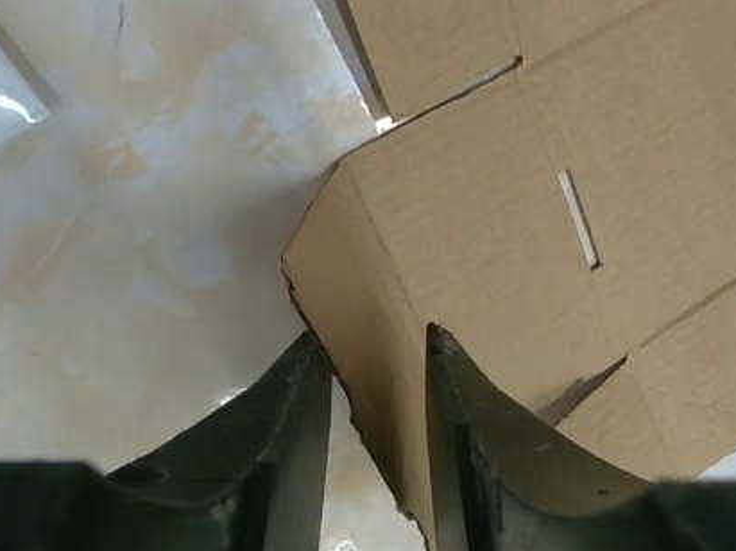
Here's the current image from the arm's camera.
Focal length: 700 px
### Estimate the distance between the camera and point [135, 387]. A rough figure will do.
It's about 6 inches away.

### which is nearer, point [33, 201] or point [410, 206]
The closer one is point [33, 201].

### Work out how far point [556, 24] is from the camera's viewpoint. A rough figure will do.
7 inches or so.

### Distance of point [290, 339] from the lens? A rough figure will do.
Roughly 7 inches from the viewpoint.

### Estimate depth: point [24, 371]. A rough figure will do.
Estimated at 6 inches.

